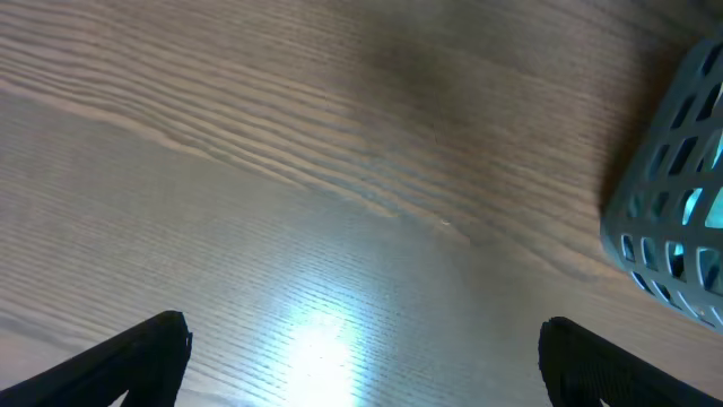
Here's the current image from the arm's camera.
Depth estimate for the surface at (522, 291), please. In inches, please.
~11.5 inches
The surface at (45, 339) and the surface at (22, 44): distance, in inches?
~9.7 inches
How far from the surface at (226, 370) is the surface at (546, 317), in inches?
~10.4 inches
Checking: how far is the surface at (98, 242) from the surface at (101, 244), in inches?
~0.1 inches
